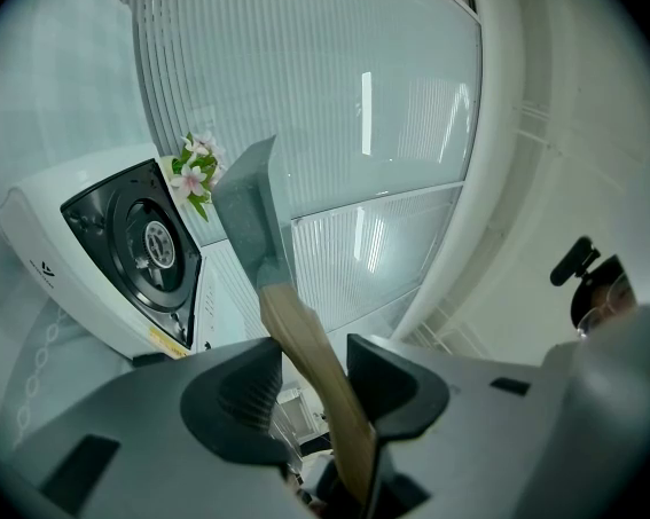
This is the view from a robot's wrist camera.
How far is the spot at (344, 291) from where the picture was taken?
Answer: ~111.9 centimeters.
How far is the spot at (338, 214) from where the picture was taken?
Answer: ~71.6 centimeters.
How far is the spot at (244, 146) from where the picture was taken?
Answer: ~41.7 centimeters.
How far is the spot at (394, 314) from where the picture was taken?
Answer: ~196.4 centimeters.
How far is the spot at (177, 250) from where the picture was taken?
Answer: ~22.4 centimeters.
